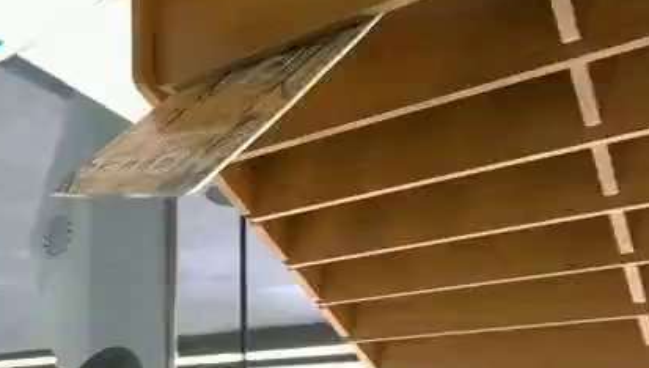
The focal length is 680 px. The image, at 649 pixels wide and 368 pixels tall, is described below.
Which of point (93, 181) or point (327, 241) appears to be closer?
point (93, 181)

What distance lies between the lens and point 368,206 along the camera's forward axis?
8.76 inches

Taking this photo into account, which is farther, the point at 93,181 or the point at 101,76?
the point at 101,76

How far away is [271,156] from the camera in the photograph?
21.7 centimetres

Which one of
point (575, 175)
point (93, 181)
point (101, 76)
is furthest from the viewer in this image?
point (101, 76)

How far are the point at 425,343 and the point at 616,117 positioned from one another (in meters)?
0.12

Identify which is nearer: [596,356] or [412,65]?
[412,65]

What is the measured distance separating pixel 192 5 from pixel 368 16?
0.05 m

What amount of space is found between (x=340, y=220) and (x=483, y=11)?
0.262ft

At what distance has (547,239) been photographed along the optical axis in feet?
0.71

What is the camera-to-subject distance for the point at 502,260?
22.1 cm

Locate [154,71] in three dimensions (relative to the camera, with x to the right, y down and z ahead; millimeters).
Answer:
(-46, -31, 182)

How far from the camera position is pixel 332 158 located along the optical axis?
0.21 meters

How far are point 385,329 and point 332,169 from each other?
0.08m

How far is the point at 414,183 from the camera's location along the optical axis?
7.54 inches

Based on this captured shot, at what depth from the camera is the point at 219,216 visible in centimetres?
286.0

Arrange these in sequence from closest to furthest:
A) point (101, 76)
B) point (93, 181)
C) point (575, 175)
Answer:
point (93, 181), point (575, 175), point (101, 76)

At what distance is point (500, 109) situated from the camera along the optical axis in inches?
7.40

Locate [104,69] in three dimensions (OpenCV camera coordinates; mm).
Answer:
(-97, -51, 292)

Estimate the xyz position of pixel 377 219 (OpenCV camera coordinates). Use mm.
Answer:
(16, 11, 219)

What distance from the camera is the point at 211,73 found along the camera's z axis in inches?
6.78

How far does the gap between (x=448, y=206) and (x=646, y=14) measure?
75mm

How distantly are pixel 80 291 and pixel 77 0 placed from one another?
117.4 centimetres
